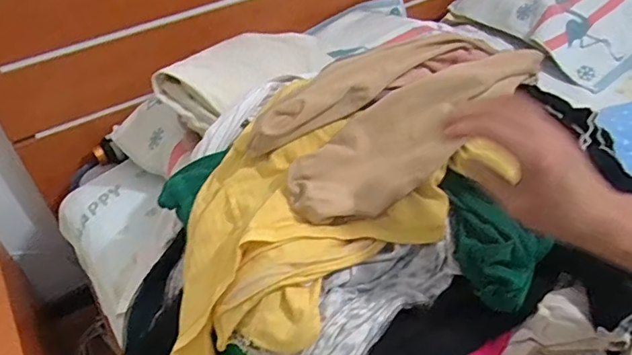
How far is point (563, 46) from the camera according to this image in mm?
1159

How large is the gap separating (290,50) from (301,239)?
500 millimetres

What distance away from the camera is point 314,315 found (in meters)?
0.465

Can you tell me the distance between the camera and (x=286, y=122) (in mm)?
552

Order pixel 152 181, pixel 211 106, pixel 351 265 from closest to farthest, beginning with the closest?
pixel 351 265 → pixel 211 106 → pixel 152 181

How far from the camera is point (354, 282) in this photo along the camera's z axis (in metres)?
0.498

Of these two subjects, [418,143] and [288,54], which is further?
[288,54]

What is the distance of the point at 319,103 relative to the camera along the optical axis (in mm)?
561

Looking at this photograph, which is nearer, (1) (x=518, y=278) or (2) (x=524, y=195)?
(2) (x=524, y=195)

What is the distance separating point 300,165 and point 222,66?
1.047ft

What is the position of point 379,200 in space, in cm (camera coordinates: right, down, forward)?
(6.5, 2.3, 52.5)

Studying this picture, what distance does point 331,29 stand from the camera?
120.3cm

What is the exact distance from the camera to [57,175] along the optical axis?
1.024 m

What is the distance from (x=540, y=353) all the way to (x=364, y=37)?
867 mm

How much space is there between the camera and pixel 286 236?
1.629 feet

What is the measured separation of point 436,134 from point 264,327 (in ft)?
0.894

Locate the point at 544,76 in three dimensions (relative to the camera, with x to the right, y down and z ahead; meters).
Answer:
(0.507, -0.223, 1.135)

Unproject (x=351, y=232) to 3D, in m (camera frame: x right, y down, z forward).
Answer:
(0.036, 0.054, 0.507)

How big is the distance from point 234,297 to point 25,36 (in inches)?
25.00

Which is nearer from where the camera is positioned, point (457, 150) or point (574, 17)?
point (457, 150)

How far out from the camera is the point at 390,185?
0.539 metres

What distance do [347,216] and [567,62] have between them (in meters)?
0.896

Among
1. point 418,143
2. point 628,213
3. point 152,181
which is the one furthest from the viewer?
point 152,181
